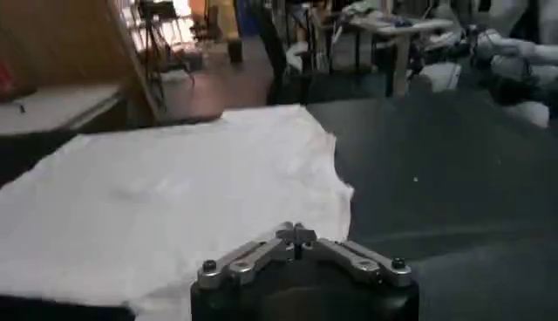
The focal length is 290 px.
Depth reading at pixel [165, 99] in centimeters? Leave out the unit. 368.4
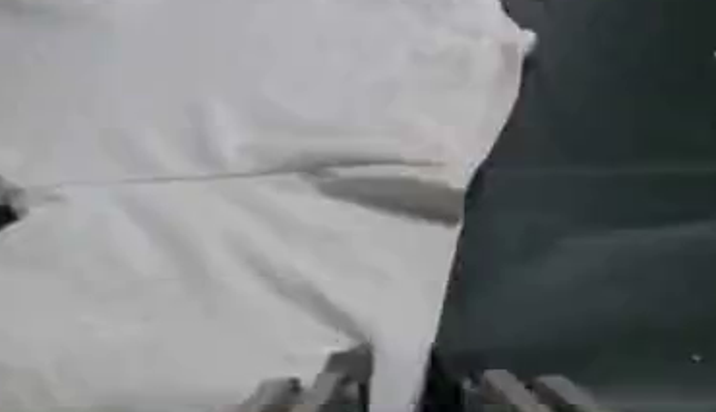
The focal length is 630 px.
Depth reading at pixel [506, 147] in centimeters? Leave out the unit. 32.2
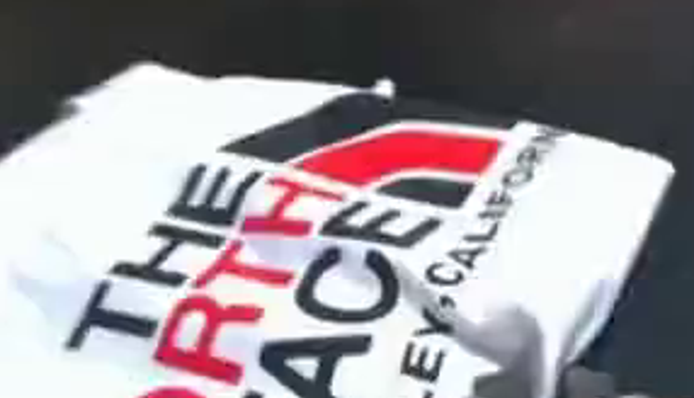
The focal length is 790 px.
Depth reading at pixel [173, 394] in centimeters? Leave out the unit. 25.9
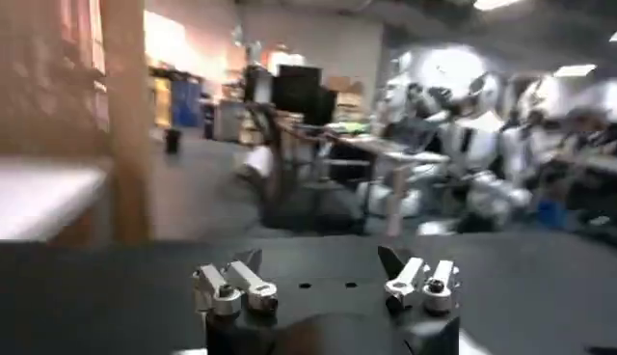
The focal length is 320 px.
Depth reading at pixel [220, 26] in centimeters? Leave out the unit. 532.7
